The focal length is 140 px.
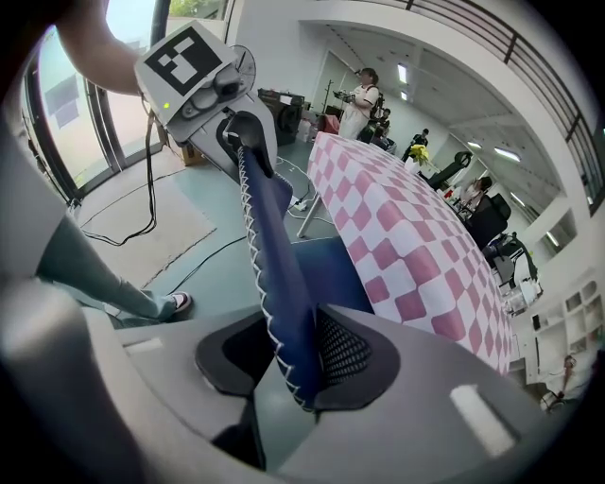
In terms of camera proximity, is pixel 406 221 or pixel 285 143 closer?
pixel 406 221

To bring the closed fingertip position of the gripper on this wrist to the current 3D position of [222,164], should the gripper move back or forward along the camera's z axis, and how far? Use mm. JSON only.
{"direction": "forward", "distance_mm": 38}

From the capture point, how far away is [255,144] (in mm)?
171

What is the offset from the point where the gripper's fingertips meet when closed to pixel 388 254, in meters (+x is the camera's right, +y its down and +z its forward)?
(0.229, -0.007, 0.226)

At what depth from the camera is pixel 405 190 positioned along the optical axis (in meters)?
0.411

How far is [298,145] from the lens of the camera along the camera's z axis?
2.430m

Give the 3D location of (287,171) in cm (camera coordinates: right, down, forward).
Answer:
(-17.6, -83.6, 171.6)

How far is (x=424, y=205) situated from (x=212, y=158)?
587mm

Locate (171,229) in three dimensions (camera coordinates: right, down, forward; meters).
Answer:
(-1.003, -0.060, 0.871)

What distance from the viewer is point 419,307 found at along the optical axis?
244 millimetres

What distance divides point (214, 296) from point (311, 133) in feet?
11.150

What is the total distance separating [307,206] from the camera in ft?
4.526

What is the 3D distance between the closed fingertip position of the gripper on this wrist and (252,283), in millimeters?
818

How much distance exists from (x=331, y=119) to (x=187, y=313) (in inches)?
168.36

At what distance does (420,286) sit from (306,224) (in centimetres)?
85.1

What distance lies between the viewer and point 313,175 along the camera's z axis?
0.715 m

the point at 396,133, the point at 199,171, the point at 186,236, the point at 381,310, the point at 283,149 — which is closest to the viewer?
the point at 381,310

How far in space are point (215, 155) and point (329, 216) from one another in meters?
1.322

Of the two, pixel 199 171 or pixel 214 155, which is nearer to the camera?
pixel 214 155

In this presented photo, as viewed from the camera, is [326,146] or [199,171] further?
[199,171]

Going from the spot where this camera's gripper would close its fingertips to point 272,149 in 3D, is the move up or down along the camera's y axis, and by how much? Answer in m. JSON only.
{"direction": "up", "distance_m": 0.169}

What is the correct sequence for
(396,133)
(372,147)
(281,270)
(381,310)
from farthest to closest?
(396,133) → (372,147) → (381,310) → (281,270)

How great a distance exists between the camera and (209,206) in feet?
3.557

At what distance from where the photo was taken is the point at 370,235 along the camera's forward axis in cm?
39.2

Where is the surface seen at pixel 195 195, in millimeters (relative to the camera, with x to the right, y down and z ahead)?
(-995, -392, 1122)

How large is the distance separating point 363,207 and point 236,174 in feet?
1.195

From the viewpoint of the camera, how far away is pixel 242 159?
5.95 inches
